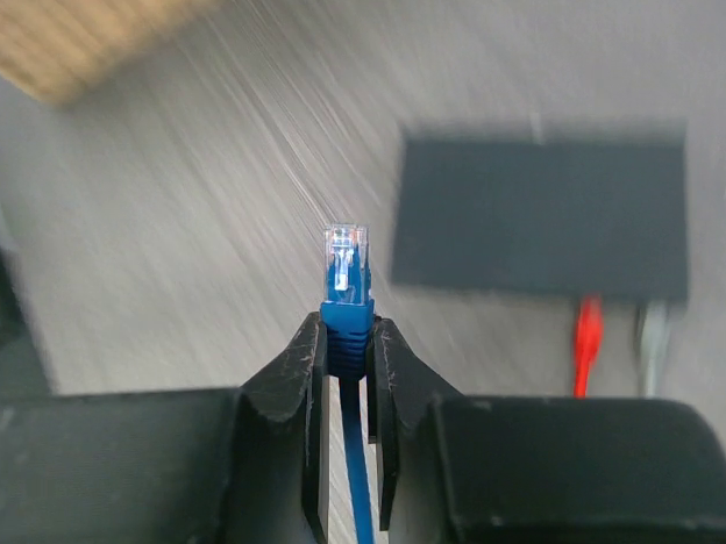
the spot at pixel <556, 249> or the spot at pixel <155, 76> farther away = spot at pixel <155, 76>
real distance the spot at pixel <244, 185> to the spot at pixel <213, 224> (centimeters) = 3.6
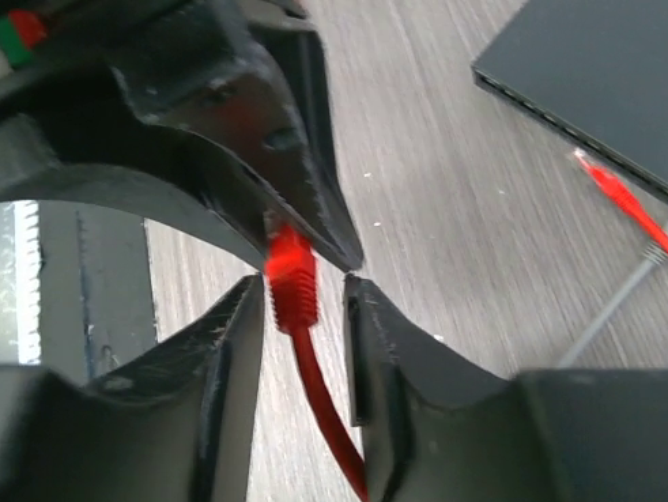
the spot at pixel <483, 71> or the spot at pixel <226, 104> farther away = spot at pixel <483, 71>
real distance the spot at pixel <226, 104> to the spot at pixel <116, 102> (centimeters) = 3.0
